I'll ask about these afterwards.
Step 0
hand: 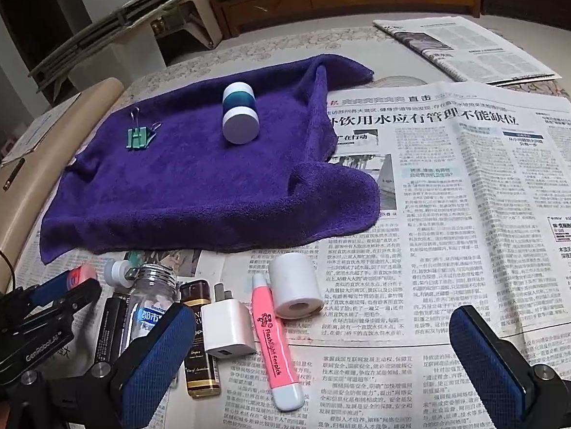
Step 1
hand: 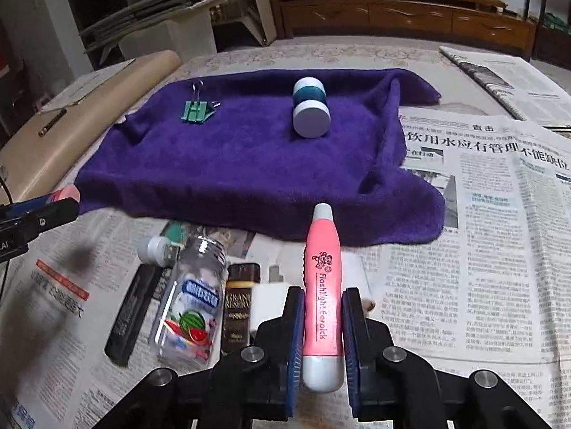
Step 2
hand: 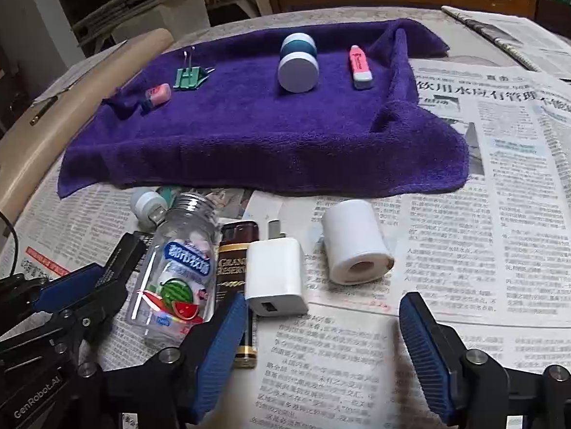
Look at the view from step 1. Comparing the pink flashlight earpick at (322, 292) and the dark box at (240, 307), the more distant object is the dark box.
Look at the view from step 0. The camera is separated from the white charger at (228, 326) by 16 centimetres.
